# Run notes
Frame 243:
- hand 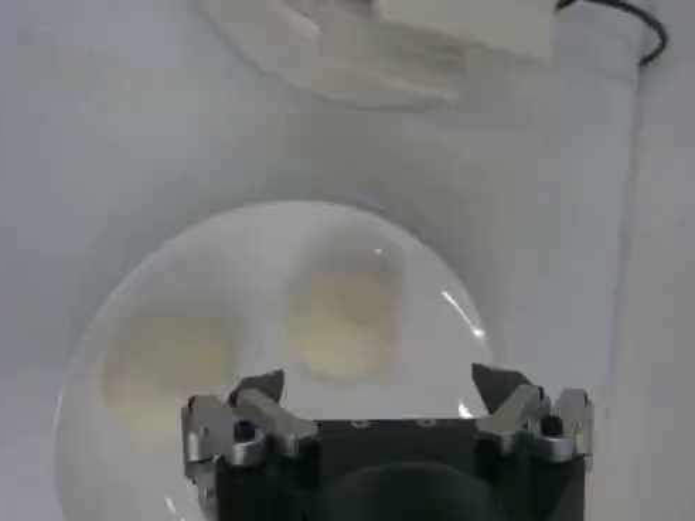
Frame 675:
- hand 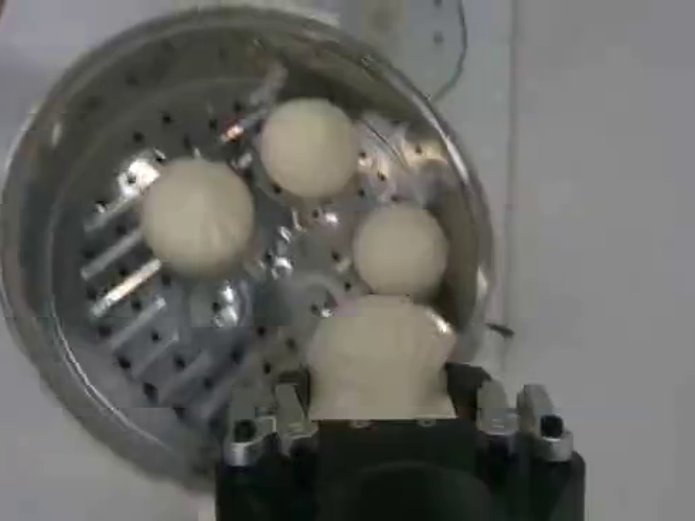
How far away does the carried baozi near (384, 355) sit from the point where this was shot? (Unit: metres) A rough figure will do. 0.20 m
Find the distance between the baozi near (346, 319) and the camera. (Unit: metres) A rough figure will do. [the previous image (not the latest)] 0.35 m
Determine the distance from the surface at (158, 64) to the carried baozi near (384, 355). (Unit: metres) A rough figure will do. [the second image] 0.24 m
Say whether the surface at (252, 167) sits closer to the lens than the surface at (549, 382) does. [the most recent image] Yep
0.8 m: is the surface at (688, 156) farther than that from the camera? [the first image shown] Nope
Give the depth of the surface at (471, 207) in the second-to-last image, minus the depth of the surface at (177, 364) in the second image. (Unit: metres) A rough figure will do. 0.08 m
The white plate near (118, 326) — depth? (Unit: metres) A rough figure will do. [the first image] 0.29 m
